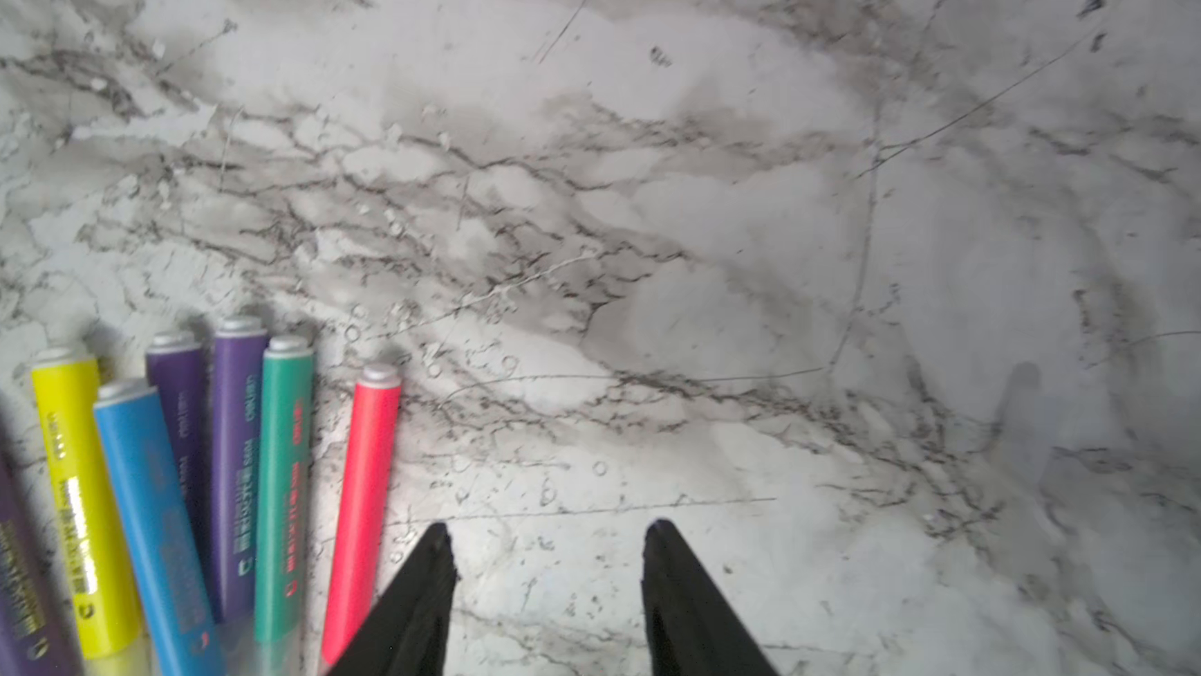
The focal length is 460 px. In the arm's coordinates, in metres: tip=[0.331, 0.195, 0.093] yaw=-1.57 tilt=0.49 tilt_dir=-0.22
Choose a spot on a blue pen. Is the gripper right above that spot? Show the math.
Blue pen: pixel (129, 412)
Going straight down, the gripper lands at: (529, 430)
Error right in the picture ≈ -0.127 m
Error up in the picture ≈ 0.014 m
Picture right, in the arm's axes = (cos(yaw), sin(yaw)) = (cos(-1.57), sin(-1.57)) = (0.001, -1.000)
Picture up, in the arm's axes = (-sin(yaw), cos(yaw)) = (1.000, 0.001)
Move = error right × picture right + error up × picture up = -0.127 × (0.001, -1.000) + 0.014 × (1.000, 0.001) = (0.014, 0.127) m
Goal = tip + move = (0.331, 0.195) + (0.014, 0.127) = (0.345, 0.322) m
Distance to move = √(0.014² + 0.127²) = 0.128 m
Lined up (within 0.02 m)? 0.128 ≥ 0.02, so no
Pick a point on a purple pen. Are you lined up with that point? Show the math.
Purple pen: pixel (37, 669)
Going straight down, the gripper lands at: (529, 430)
Error right in the picture ≈ -0.170 m
Error up in the picture ≈ -0.074 m
Picture right, in the arm's axes = (cos(yaw), sin(yaw)) = (cos(-1.57), sin(-1.57)) = (0.001, -1.000)
Picture up, in the arm's axes = (-sin(yaw), cos(yaw)) = (1.000, 0.001)
Move = error right × picture right + error up × picture up = -0.170 × (0.001, -1.000) + (-0.074) × (1.000, 0.001) = (-0.074, 0.170) m
Goal = tip + move = (0.331, 0.195) + (-0.074, 0.170) = (0.257, 0.365) m
Distance to move = √((-0.074)² + 0.170²) = 0.185 m
Lined up (within 0.02 m)? 0.185 ≥ 0.02, so no
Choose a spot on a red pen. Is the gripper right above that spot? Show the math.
Red pen: pixel (378, 386)
Going straight down, the gripper lands at: (529, 430)
Error right in the picture ≈ -0.055 m
Error up in the picture ≈ 0.019 m
Picture right, in the arm's axes = (cos(yaw), sin(yaw)) = (cos(-1.57), sin(-1.57)) = (0.001, -1.000)
Picture up, in the arm's axes = (-sin(yaw), cos(yaw)) = (1.000, 0.001)
Move = error right × picture right + error up × picture up = -0.055 × (0.001, -1.000) + 0.019 × (1.000, 0.001) = (0.019, 0.055) m
Goal = tip + move = (0.331, 0.195) + (0.019, 0.055) = (0.350, 0.250) m
Distance to move = √(0.019² + 0.055²) = 0.058 m
Lined up (within 0.02 m)? 0.058 ≥ 0.02, so no
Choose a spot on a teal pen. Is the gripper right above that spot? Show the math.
Teal pen: pixel (286, 375)
Going straight down, the gripper lands at: (529, 430)
Error right in the picture ≈ -0.086 m
Error up in the picture ≈ 0.022 m
Picture right, in the arm's axes = (cos(yaw), sin(yaw)) = (cos(-1.57), sin(-1.57)) = (0.001, -1.000)
Picture up, in the arm's axes = (-sin(yaw), cos(yaw)) = (1.000, 0.001)
Move = error right × picture right + error up × picture up = -0.086 × (0.001, -1.000) + 0.022 × (1.000, 0.001) = (0.022, 0.086) m
Goal = tip + move = (0.331, 0.195) + (0.022, 0.086) = (0.353, 0.281) m
Distance to move = √(0.022² + 0.086²) = 0.089 m
Lined up (within 0.02 m)? 0.089 ≥ 0.02, so no
